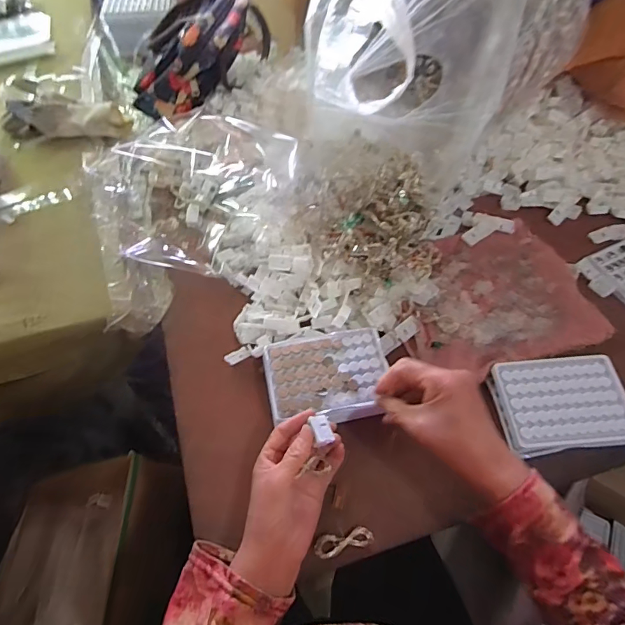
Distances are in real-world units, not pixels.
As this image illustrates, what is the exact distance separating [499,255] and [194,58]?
0.49 meters

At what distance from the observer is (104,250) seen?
562 mm

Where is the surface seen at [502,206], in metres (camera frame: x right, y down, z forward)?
(0.280, -0.156, 0.673)

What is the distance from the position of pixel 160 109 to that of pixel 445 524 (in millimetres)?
663

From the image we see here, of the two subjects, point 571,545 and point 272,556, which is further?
point 272,556

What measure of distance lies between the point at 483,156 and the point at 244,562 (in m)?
0.61

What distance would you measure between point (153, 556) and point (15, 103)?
67.4 cm

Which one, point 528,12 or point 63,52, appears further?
point 63,52

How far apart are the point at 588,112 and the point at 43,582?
3.753ft

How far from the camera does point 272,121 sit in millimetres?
706

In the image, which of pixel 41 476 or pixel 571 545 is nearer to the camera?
pixel 571 545

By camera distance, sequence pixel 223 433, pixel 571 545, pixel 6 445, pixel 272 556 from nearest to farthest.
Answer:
pixel 571 545, pixel 272 556, pixel 223 433, pixel 6 445

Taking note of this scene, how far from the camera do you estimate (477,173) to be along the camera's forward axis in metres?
0.68

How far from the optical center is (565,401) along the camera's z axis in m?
0.49

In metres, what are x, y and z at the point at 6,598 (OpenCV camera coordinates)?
(-0.493, 0.461, 0.737)

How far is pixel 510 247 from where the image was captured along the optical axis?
1.995 feet

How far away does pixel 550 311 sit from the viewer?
1.835ft

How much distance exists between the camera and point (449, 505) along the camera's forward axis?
0.46m

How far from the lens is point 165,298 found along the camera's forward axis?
57.0 cm

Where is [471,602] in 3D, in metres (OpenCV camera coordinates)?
(0.340, 0.619, 0.975)

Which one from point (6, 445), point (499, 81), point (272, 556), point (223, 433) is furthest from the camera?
point (6, 445)

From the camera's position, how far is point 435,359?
515mm

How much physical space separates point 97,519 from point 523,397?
30.69 inches
